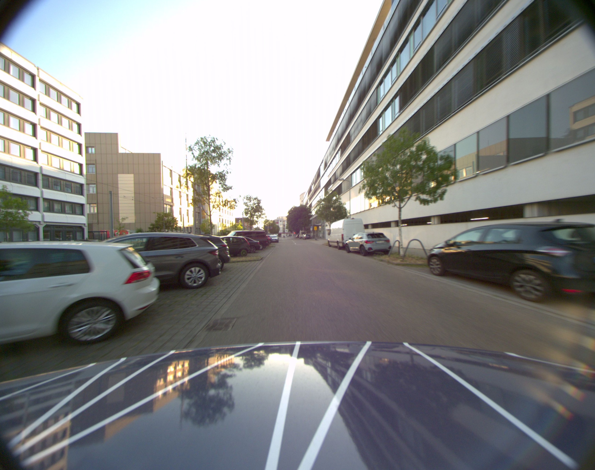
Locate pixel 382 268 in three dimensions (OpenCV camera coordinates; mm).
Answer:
(3682, 1360, 9194)

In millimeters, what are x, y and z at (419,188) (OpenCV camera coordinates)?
(5050, -2055, 8764)

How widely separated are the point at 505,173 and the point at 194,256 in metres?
12.9

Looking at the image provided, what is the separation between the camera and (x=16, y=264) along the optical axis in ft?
8.90

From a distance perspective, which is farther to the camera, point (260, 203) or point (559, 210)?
point (260, 203)

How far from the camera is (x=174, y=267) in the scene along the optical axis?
222 inches

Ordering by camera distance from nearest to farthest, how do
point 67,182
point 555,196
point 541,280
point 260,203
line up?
point 541,280
point 555,196
point 260,203
point 67,182

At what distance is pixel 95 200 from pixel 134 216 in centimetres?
962

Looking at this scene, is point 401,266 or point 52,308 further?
point 401,266

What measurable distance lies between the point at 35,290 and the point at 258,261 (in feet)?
32.5

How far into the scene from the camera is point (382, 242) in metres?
12.2

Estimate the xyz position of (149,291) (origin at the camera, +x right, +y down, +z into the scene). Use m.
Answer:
(-2.83, 1.02, 3.96)

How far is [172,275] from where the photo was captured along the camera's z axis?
563 centimetres

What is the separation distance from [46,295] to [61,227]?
46.1 meters

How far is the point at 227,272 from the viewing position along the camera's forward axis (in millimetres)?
9140

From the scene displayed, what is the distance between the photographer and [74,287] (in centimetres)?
289

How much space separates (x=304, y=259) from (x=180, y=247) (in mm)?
8385

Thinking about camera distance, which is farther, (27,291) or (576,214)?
(576,214)

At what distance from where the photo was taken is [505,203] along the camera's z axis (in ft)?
30.2

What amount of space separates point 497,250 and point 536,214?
6.04 m

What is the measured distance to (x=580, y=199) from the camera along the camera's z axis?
6862mm

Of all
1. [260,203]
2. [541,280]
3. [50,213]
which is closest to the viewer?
[541,280]

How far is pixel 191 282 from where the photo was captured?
5821 mm
